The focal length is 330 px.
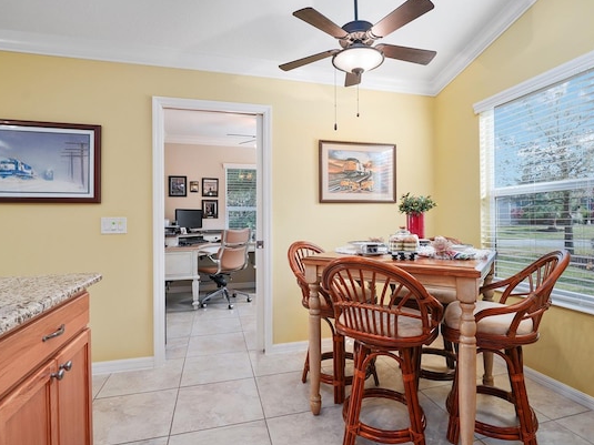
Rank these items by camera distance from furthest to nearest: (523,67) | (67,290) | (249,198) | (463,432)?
(249,198) > (523,67) > (463,432) > (67,290)

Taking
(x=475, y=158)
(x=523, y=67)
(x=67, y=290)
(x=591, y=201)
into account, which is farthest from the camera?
(x=475, y=158)

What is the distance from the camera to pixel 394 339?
4.78 feet

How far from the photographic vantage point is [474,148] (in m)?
2.81

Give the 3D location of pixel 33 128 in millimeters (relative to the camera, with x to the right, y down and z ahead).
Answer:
(-1891, -680, 2398)

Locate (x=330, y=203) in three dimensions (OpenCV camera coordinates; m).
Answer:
(0.31, -0.18, 3.01)

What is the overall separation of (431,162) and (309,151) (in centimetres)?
130

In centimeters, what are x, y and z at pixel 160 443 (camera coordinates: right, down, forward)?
(-71, 115, 172)

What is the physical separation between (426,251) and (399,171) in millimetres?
1552

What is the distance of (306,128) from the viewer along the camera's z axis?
294cm

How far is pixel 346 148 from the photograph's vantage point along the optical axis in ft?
9.91

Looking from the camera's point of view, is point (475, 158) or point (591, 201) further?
point (475, 158)

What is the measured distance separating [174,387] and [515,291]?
8.53 ft

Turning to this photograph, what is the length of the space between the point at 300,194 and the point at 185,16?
5.16 feet

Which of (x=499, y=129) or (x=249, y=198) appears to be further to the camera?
(x=249, y=198)

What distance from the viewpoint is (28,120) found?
239 cm

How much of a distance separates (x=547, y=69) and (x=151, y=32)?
2.81m

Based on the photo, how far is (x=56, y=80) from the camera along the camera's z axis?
8.04ft

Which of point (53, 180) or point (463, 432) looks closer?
point (463, 432)

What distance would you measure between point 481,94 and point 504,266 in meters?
1.45

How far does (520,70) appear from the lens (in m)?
2.37

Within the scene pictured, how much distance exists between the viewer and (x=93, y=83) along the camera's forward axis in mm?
2516

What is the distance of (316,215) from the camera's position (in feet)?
9.76
